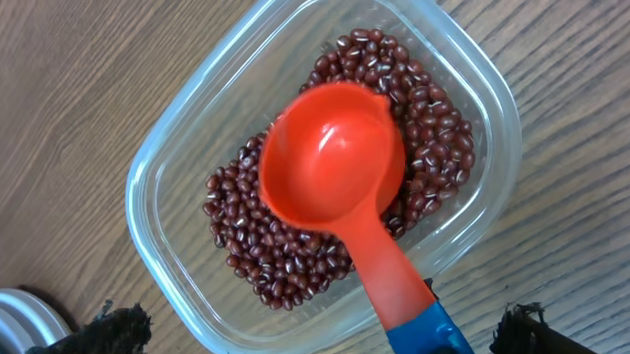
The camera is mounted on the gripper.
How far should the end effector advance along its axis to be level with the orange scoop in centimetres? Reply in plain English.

About 9.2 cm along the axis.

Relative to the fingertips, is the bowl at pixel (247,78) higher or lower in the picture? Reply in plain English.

The bowl at pixel (247,78) is higher in the picture.

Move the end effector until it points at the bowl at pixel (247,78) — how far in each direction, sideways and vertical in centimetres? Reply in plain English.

Correction is 3.3 cm left and 5.4 cm up.

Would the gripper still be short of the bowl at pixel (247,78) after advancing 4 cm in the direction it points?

yes

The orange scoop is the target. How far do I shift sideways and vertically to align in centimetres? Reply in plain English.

0.3 cm right and 1.4 cm up in the gripper's own frame.

